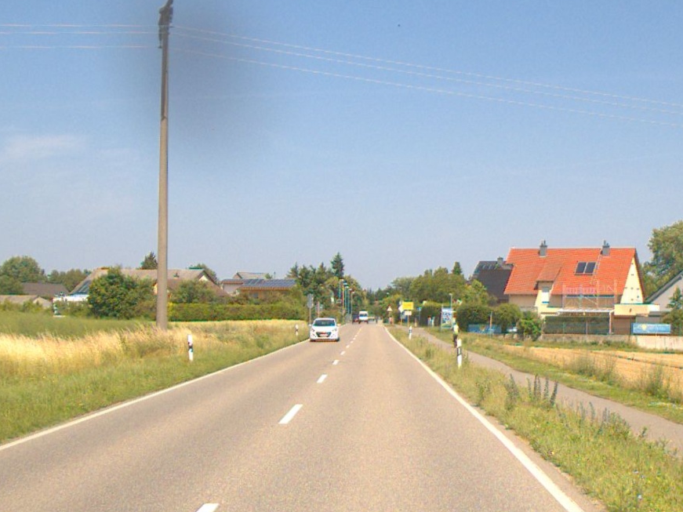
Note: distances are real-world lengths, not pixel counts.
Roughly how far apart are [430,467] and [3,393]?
39.1 feet

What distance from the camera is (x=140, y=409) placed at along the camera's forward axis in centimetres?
2142

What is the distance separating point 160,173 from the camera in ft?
148

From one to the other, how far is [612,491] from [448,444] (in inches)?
184

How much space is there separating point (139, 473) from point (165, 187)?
1311 inches

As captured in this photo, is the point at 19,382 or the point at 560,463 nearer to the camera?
the point at 560,463

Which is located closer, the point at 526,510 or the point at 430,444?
the point at 526,510

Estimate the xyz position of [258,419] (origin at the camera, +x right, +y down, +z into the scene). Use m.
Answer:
(-1.23, 2.31, 18.80)

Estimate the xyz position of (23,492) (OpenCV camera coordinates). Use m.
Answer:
(-2.80, 1.99, 11.31)

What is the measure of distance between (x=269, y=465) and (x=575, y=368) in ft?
125

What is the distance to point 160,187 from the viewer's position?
148 ft

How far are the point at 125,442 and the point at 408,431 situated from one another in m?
3.88

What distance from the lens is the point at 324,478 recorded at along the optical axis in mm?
12109

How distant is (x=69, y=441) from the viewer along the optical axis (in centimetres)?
1591

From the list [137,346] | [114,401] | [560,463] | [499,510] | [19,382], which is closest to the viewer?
[499,510]

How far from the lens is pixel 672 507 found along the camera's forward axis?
389 inches

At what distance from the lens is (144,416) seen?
19.9 meters

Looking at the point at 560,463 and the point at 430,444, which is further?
the point at 430,444

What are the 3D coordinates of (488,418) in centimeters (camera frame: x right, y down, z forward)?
(232, 245, 1988)

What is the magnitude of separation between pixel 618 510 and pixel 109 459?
234 inches

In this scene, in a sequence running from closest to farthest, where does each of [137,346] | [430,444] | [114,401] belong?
[430,444]
[114,401]
[137,346]

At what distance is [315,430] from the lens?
17.4 m

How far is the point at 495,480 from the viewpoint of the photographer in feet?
40.4
